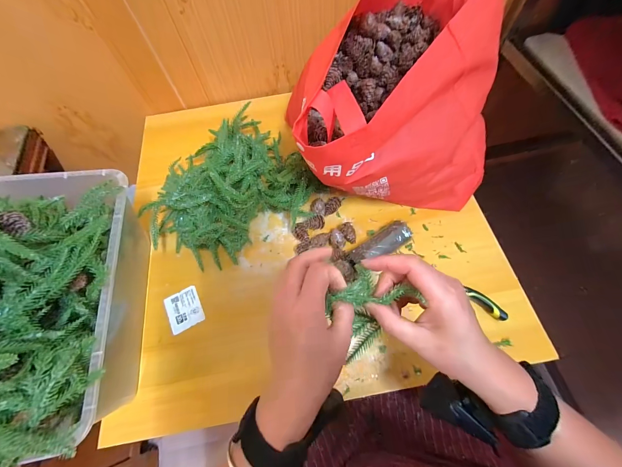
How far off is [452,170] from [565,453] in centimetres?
34.2

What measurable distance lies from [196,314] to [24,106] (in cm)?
64.5

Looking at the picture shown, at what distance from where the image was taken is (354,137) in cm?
26.8

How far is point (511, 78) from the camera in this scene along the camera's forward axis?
60.4cm

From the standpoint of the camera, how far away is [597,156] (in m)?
0.473

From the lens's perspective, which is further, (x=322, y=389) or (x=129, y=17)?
(x=129, y=17)

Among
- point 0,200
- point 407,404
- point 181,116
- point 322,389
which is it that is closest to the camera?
point 322,389

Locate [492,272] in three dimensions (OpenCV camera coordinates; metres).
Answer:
(0.283, 0.061, 0.417)

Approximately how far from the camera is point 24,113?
23.64 inches

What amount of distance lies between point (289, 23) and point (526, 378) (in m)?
0.622

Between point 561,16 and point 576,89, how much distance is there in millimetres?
149

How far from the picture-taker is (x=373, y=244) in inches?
15.88

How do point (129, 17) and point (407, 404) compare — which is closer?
point (407, 404)

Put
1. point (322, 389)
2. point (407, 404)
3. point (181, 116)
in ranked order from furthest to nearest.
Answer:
point (181, 116)
point (407, 404)
point (322, 389)

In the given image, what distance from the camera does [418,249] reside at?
0.424 meters

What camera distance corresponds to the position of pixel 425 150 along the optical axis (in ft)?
1.177

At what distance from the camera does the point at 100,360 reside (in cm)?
24.9

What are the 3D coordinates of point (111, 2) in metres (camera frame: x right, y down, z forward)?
(-0.319, -0.369, 0.428)

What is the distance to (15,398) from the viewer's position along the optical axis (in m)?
0.206

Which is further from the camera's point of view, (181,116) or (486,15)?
(181,116)

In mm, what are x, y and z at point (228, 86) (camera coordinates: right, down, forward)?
(-180, -320, 583)

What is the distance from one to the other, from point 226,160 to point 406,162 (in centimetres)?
28.9

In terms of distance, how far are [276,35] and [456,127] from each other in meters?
0.384
